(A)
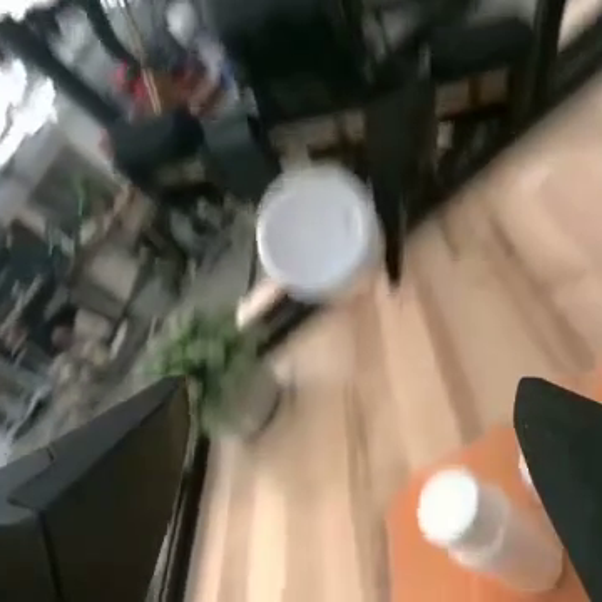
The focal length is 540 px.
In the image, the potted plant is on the left.
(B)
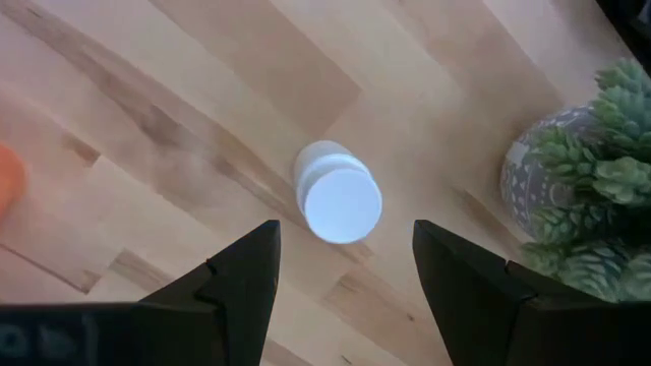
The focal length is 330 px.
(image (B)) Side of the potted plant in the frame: right.
